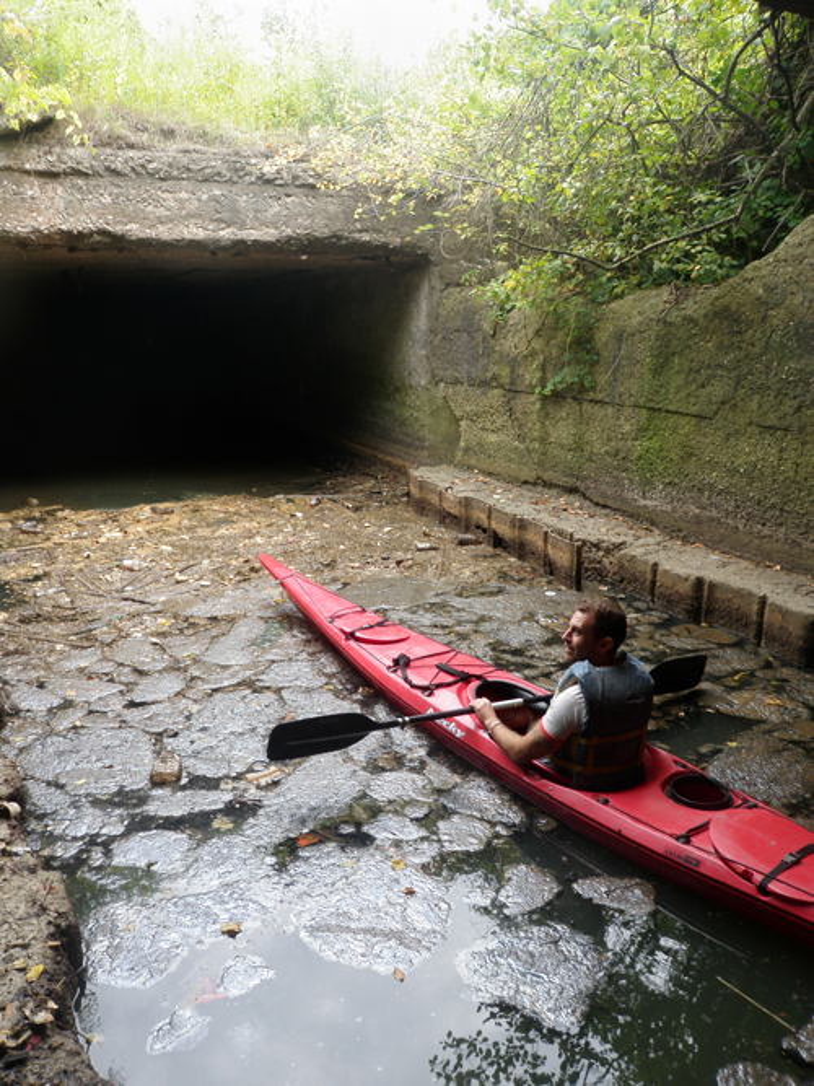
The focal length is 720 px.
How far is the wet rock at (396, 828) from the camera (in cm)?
289.6
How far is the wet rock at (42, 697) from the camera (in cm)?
381.2
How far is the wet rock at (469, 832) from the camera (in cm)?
287.3
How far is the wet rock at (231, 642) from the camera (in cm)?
446.9
